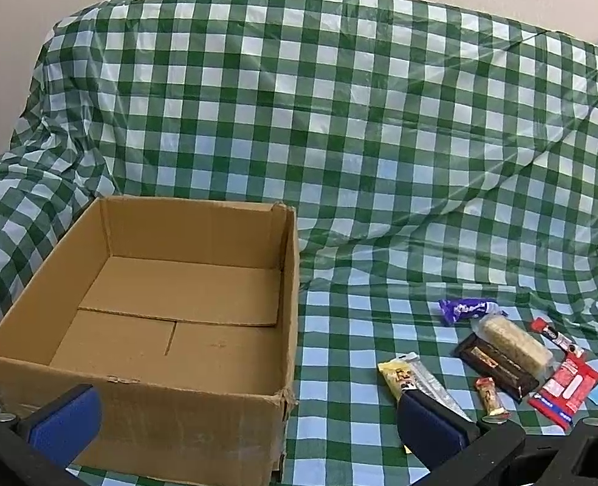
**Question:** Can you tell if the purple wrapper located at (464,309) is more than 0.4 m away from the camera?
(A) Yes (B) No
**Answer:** A

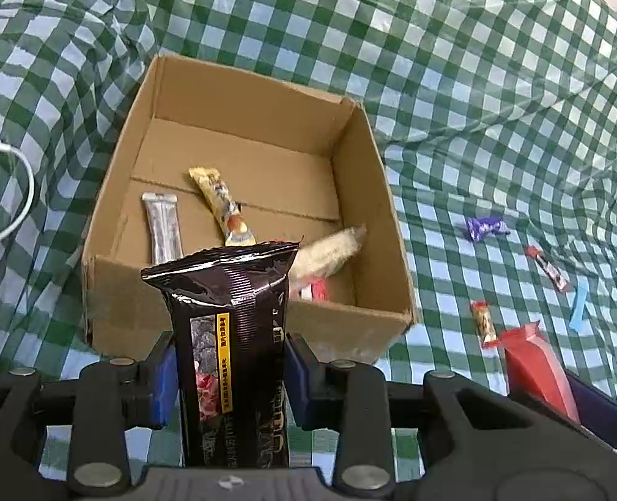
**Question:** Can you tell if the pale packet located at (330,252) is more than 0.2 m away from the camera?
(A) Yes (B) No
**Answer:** A

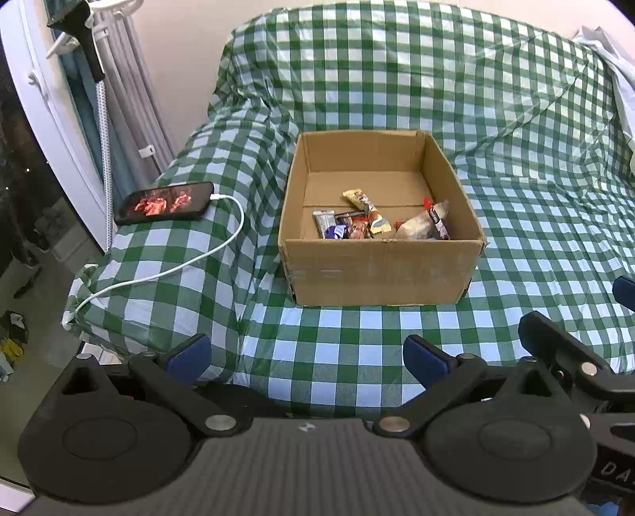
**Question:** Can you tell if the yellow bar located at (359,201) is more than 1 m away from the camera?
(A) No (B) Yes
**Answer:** A

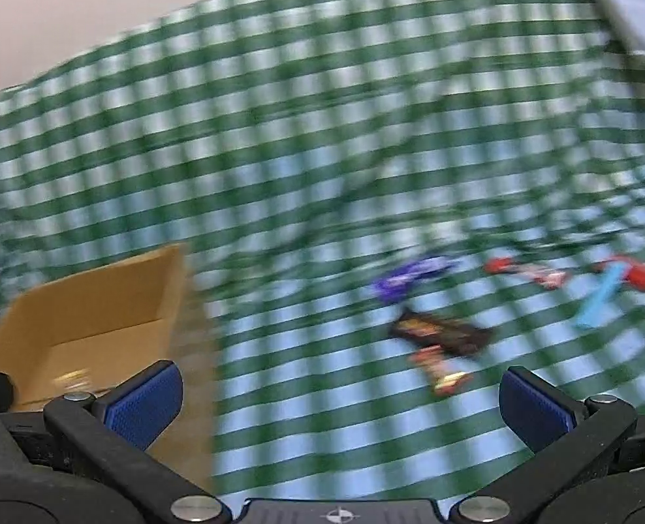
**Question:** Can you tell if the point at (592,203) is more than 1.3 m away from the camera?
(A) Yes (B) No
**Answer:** B

